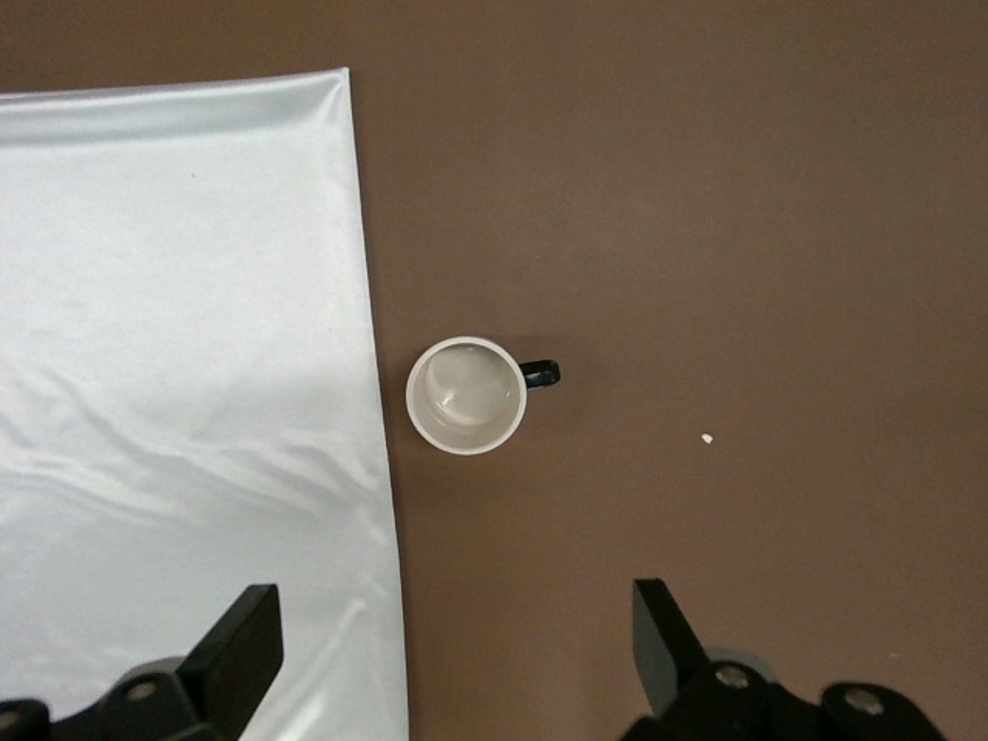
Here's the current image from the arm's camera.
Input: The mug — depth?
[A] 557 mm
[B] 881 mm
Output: [A] 557 mm
